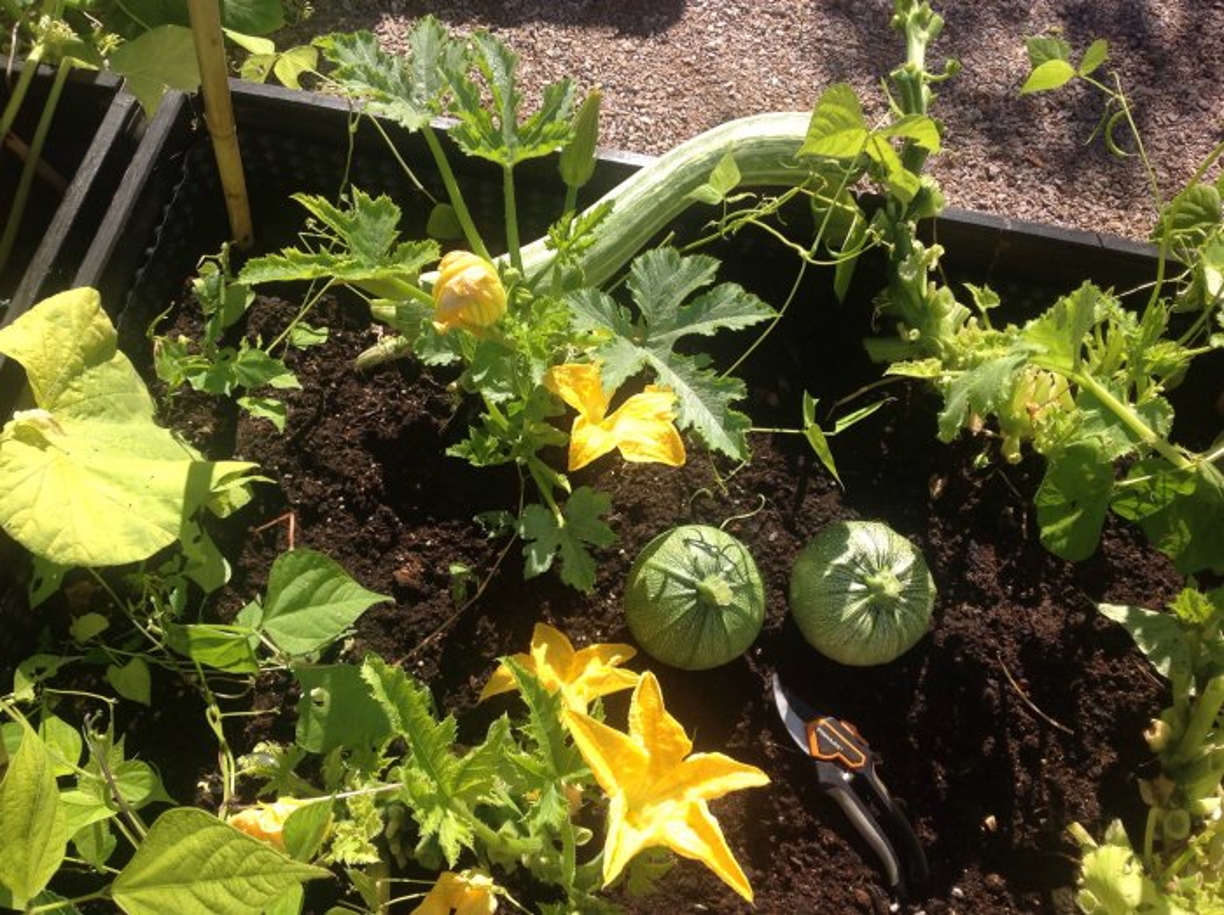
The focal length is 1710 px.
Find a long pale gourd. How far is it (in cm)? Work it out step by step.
Pixel: (654, 200)
Endpoints: (357, 357), (808, 123)
Size in the image = √((808 − 357)² + (357 − 123)²) = 508 px
Real size ≈ 48.0 cm
Depth = focal length × real size ÷ size in the image = 1710 × 48.0 ÷ 508 = 161.6 cm
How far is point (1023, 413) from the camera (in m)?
1.56
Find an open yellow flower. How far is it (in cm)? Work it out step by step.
Pixel: (661, 786)
Endpoints: (570, 711), (747, 900)
Size in the image = √((747 − 570)² + (900 − 711)²) = 259 px
Real size ≈ 18.6 cm
Depth = focal length × real size ÷ size in the image = 1710 × 18.6 ÷ 259 = 122.8 cm
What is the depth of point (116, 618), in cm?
150.3
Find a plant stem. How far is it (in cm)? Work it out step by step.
Pixel: (455, 193)
Endpoints: (425, 126), (486, 259)
Size in the image = √((486 − 425)² + (259 − 126)²) = 146 px
Real size ≈ 12.6 cm
Depth = focal length × real size ÷ size in the image = 1710 × 12.6 ÷ 146 = 147.6 cm
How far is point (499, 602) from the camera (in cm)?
155.3
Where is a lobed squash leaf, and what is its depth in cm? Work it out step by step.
Pixel: (667, 329)
Endpoints: (630, 266), (747, 454)
Size in the image = √((747 − 630)² + (454 − 266)²) = 221 px
Real size ≈ 18.1 cm
Depth = focal length × real size ÷ size in the image = 1710 × 18.1 ÷ 221 = 140.0 cm
